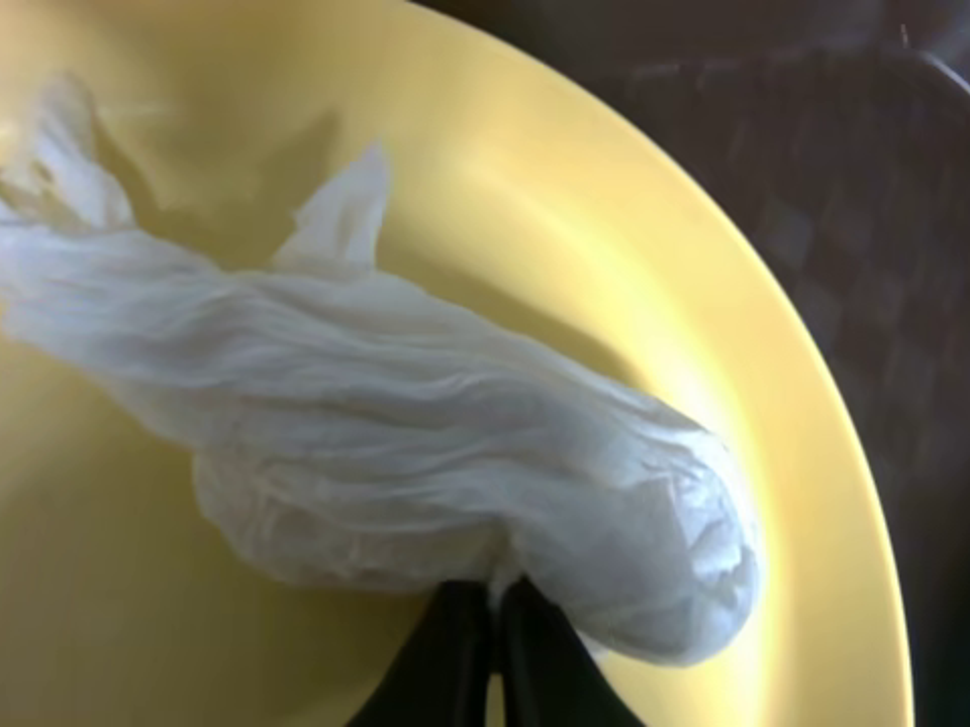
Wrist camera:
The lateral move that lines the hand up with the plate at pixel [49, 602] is 2.3 inches left.
